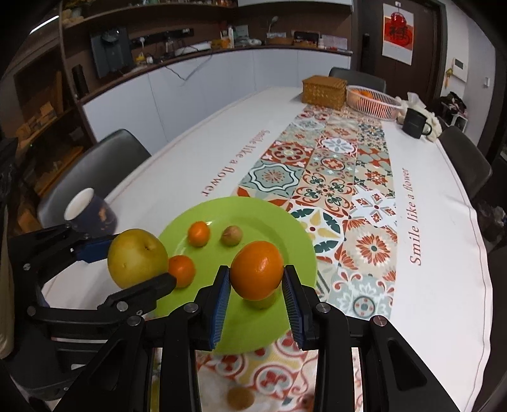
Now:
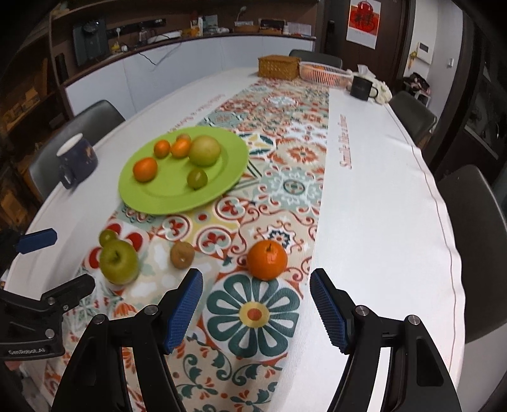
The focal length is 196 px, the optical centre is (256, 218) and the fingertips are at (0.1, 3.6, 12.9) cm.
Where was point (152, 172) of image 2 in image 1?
[190, 279]
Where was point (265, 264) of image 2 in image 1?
out of view
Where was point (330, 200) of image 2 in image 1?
[400, 319]
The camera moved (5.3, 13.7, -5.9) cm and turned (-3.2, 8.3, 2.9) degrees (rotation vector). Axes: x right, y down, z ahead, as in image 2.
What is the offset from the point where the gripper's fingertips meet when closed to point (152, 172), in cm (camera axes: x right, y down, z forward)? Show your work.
Match in image 1: (190, 279)
Lens distortion: too large to triangulate
Depth by eye ≈ 26.5 cm
Right of the camera ≈ -15.9 cm
Down from the camera ≈ -7.1 cm
Offset = (right, down, depth) - fingertips = (-15.9, -7.1, 26.5) - (0.1, 3.6, 12.9) = (-16.0, -10.7, 13.6) cm
Between the fingers? no
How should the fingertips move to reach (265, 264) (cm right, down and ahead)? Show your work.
Match in image 1: out of view, so can't triangulate
Depth by eye ≈ 17.8 cm
Right of the camera = (x - centre x) · depth / focal length = (265 - 256) · 17.8 / 196 = 0.8 cm
Down from the camera = (y - centre y) · depth / focal length = (264 - 218) · 17.8 / 196 = 4.2 cm
Offset = (right, down, depth) - fingertips = (0.8, 4.2, 17.8) - (0.1, 3.6, 12.9) = (0.7, 0.6, 4.9) cm
Between the fingers? no
